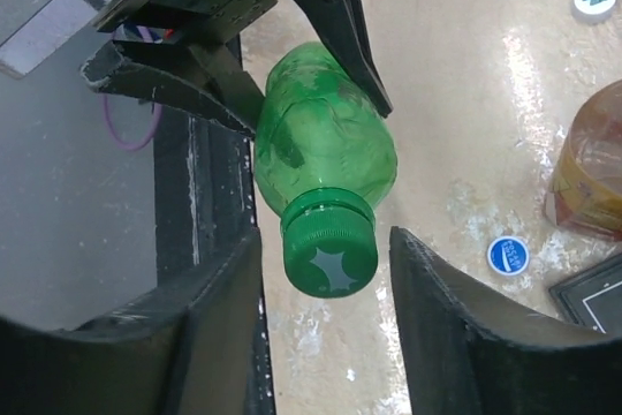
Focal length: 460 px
Q: Which way could the amber-brown plastic bottle near (x=621, y=175) slide in the image and risk hitting the translucent green plastic bottle near (x=326, y=158), right or left?
A: Left
Q: Ranked by vertical place in the image, with rank 1 nearest the top edge, which of the green cap near (x=332, y=257) or the translucent green plastic bottle near (x=326, y=158) has the lower-numbered rank?
A: The translucent green plastic bottle
Q: If a robot used the amber-brown plastic bottle near (x=621, y=175)'s position as its estimate of where the green cap near (x=332, y=257) is, which way would that estimate be off in the image, right or left?
A: Right
Q: Trimming the image from the bottom edge upward, which of the green cap near (x=332, y=257) or the amber-brown plastic bottle near (x=621, y=175) stays visible longer?
A: The amber-brown plastic bottle
